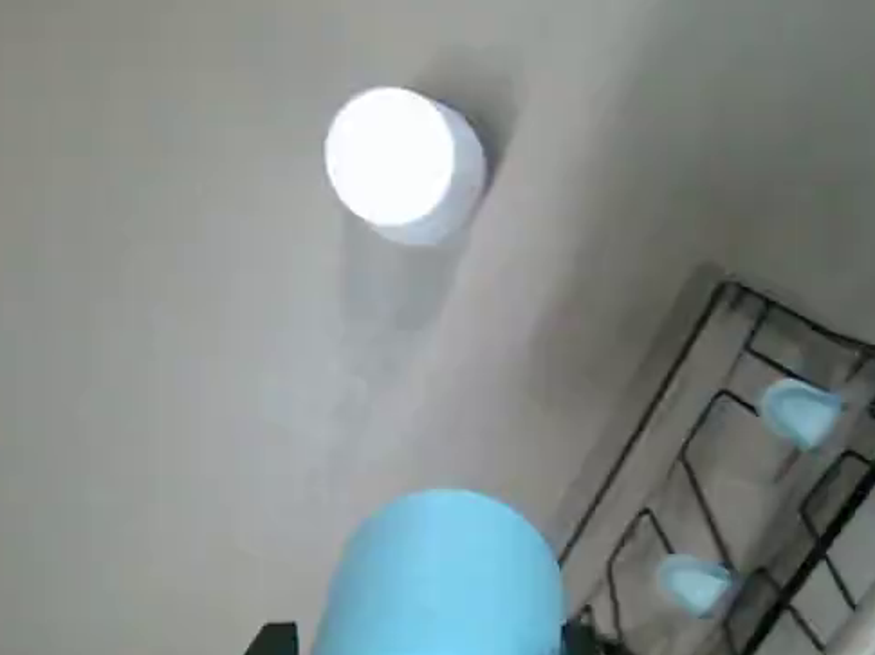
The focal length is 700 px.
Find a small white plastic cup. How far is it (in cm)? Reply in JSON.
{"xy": [403, 154], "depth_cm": 29.9}
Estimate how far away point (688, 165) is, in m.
0.366
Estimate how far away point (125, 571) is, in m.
0.452
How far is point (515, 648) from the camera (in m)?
0.141
